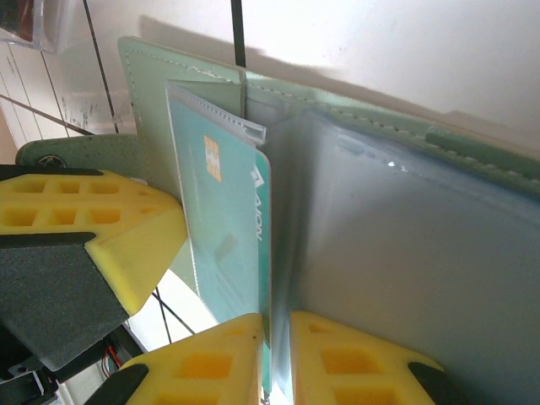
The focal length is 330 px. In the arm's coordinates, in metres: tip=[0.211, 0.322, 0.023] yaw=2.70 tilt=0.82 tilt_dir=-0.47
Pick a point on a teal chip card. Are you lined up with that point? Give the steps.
Teal chip card: pixel (229, 237)
Spot straight below the gripper: (295, 315)
Offset right in the picture: about -0.020 m
Offset up in the picture: about 0.021 m
Picture right, in the arm's axes = (cos(yaw), sin(yaw)) = (cos(2.70), sin(2.70)) = (-0.904, 0.427)
Picture up, in the arm's axes = (-sin(yaw), cos(yaw)) = (-0.427, -0.904)
Move = offset right * picture right + offset up * picture up = -0.020 * (-0.904, 0.427) + 0.021 * (-0.427, -0.904) = (0.009, -0.028) m
New position = tip + move = (0.211, 0.322) + (0.009, -0.028) = (0.220, 0.294) m
Length of the move = sqrt(0.009^2 + (-0.028)^2) = 0.029 m
Lined up (within 0.02 m)? 0.029 >= 0.02, so no
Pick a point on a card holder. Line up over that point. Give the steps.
Card holder: pixel (144, 76)
Spot straight below the gripper: (295, 315)
Offset right in the picture: about -0.065 m
Offset up in the picture: about 0.063 m
Picture right, in the arm's axes = (cos(yaw), sin(yaw)) = (cos(2.70), sin(2.70)) = (-0.904, 0.427)
Picture up, in the arm's axes = (-sin(yaw), cos(yaw)) = (-0.427, -0.904)
Move = offset right * picture right + offset up * picture up = -0.065 * (-0.904, 0.427) + 0.063 * (-0.427, -0.904) = (0.032, -0.085) m
New position = tip + move = (0.211, 0.322) + (0.032, -0.085) = (0.243, 0.237) m
Length of the move = sqrt(0.032^2 + (-0.085)^2) = 0.091 m
Lined up before moving (within 0.02 m)? 0.091 >= 0.02, so no
